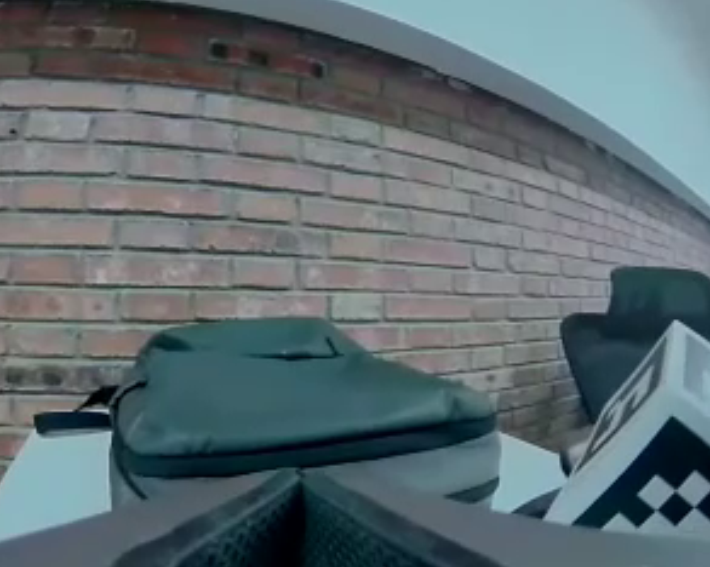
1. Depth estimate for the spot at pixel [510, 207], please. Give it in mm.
936mm, roughly.
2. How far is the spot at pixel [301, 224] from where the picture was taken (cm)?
Its depth is about 67cm.
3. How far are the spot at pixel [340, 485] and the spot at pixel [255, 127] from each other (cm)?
Straight line: 65cm.
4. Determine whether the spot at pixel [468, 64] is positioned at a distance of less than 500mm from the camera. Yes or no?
no
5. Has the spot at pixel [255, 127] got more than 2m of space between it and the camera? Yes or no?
no
